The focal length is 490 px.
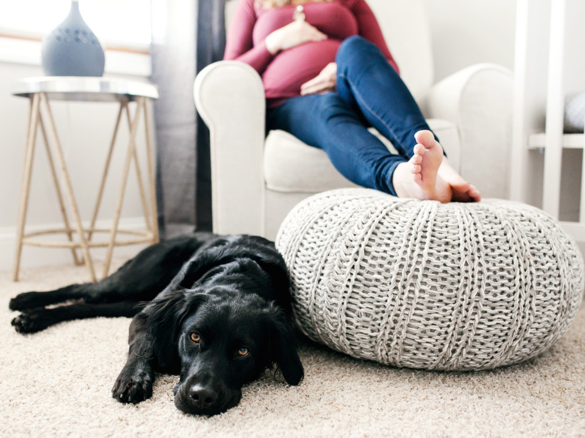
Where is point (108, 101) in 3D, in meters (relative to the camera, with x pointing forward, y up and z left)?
(2.13, 0.51, 0.80)

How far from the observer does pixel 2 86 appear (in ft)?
7.06

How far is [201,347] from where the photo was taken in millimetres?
960

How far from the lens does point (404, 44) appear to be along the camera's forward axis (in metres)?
2.56

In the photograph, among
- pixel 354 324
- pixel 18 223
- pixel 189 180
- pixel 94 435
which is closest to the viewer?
pixel 94 435

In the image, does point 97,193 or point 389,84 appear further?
point 97,193

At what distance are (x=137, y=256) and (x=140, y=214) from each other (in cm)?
120

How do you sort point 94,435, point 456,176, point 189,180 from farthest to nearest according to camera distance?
point 189,180 > point 456,176 > point 94,435

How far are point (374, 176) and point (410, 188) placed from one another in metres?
0.17

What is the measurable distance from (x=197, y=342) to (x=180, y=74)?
1711 millimetres

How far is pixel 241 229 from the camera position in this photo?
1.84m

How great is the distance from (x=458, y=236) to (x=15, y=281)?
1735 millimetres

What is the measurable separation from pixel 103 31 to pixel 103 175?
2.73 feet

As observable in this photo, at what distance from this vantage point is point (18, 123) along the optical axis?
7.19ft

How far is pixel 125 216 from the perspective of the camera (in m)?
2.65

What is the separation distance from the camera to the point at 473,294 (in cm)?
98

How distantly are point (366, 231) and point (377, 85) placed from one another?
66 centimetres

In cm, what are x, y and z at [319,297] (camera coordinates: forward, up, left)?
(109, -17, -6)

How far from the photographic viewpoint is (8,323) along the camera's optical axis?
1.41 metres

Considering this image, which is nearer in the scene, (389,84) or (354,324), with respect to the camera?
(354,324)

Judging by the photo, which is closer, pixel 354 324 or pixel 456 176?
pixel 354 324

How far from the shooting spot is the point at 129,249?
2.64 m

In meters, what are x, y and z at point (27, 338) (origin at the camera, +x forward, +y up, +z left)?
(1.30, -0.32, 0.70)
